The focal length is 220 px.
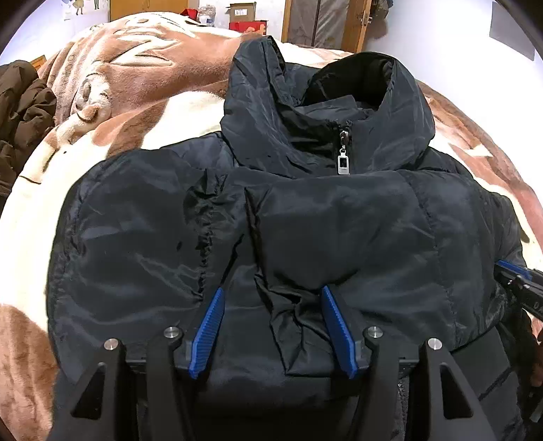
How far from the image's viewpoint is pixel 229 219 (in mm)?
128

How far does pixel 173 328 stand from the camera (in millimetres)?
71

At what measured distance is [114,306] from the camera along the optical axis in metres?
0.085

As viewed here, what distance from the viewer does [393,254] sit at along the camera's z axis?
4.23 inches

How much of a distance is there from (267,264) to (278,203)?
0.032 metres

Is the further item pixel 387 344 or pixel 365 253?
pixel 365 253

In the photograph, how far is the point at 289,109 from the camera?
0.641ft

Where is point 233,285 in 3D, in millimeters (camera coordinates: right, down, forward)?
(-20, 35, 111)

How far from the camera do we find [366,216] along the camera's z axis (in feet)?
0.361

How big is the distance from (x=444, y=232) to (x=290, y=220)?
10.3 centimetres

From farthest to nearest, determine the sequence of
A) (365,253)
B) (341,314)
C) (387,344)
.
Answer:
(365,253) > (341,314) > (387,344)

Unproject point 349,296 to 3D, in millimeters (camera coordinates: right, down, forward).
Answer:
(41, 39, 103)

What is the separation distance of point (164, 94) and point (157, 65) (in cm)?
7.0

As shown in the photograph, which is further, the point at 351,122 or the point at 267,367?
the point at 351,122

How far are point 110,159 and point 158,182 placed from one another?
0.184ft

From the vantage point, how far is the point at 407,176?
0.425 ft

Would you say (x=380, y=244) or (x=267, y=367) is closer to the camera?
(x=267, y=367)

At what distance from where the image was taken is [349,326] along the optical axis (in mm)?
75

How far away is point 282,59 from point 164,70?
0.232 metres

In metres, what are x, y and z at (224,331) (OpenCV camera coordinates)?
(-0.023, 0.054, 0.093)

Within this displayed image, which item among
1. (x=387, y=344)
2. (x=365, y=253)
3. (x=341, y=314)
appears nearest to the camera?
(x=387, y=344)

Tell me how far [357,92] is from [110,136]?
0.377 m

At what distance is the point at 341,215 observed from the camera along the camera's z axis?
10.9 cm
